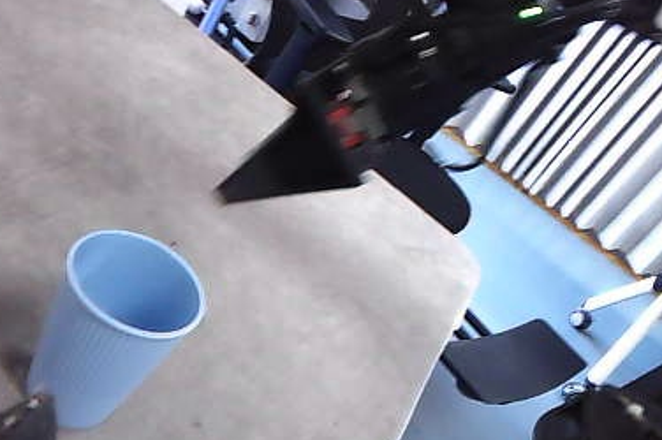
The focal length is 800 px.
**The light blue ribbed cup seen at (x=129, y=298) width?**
Around 7.0 centimetres.

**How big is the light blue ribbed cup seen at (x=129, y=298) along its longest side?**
Around 12.0 centimetres.

